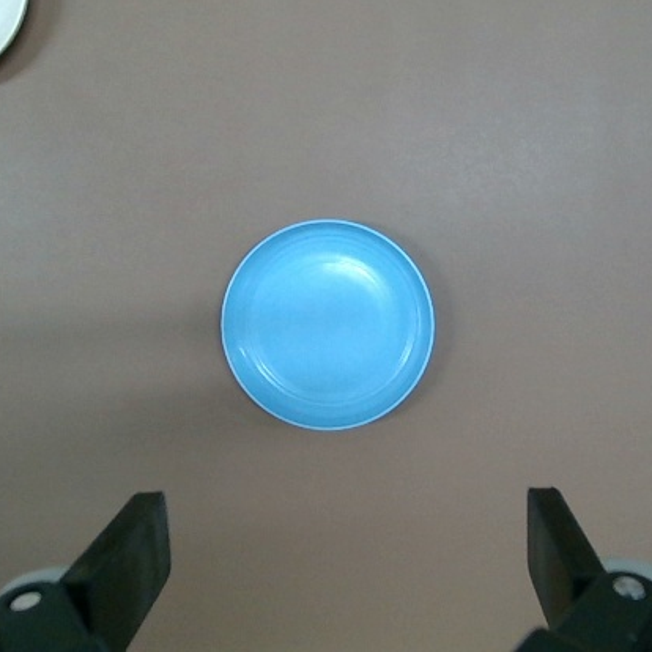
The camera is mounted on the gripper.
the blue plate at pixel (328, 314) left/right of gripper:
left
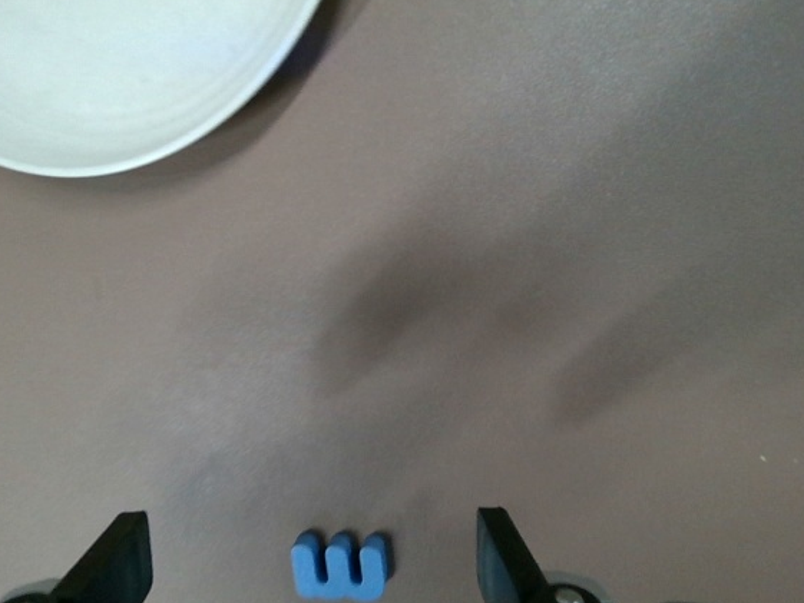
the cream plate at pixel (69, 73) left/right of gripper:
left
